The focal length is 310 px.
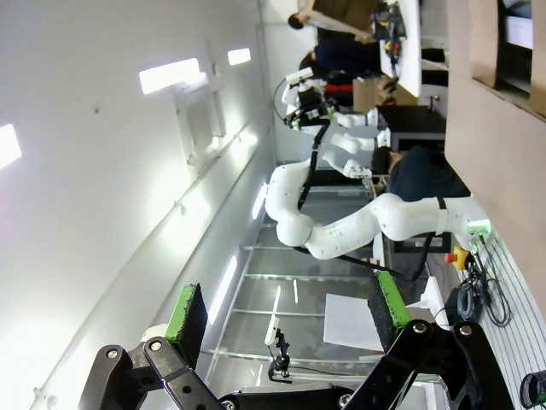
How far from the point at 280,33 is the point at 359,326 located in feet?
20.492

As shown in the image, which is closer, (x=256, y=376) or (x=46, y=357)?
(x=46, y=357)

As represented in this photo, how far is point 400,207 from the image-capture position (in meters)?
0.889

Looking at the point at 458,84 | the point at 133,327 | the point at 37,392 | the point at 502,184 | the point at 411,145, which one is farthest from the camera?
the point at 411,145

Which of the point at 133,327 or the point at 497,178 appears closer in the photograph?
the point at 497,178

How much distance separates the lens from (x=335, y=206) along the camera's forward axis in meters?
6.113

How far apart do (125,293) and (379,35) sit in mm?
2791

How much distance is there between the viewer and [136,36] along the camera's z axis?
7.476 ft

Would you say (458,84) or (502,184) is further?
(458,84)

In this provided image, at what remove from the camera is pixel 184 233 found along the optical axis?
312.9 centimetres

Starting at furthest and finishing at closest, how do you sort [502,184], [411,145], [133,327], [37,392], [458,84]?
[411,145], [133,327], [37,392], [458,84], [502,184]

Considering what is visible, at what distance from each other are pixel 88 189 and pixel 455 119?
2.166 metres

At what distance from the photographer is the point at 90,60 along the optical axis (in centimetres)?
181.3

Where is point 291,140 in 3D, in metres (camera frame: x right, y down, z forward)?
(0.386, -1.463, 6.284)

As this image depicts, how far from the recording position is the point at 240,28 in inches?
179.80

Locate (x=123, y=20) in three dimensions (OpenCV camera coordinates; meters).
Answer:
(-1.272, -1.624, 2.079)

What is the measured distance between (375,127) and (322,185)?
3.203 metres

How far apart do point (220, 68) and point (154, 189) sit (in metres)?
2.180

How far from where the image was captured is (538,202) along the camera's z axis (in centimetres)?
42.0

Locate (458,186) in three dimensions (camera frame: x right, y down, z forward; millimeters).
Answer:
(1270, -171, 1860)

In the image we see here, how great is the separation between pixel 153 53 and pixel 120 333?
2494 mm

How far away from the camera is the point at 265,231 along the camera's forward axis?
528.7 cm

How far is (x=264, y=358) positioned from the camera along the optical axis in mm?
3163
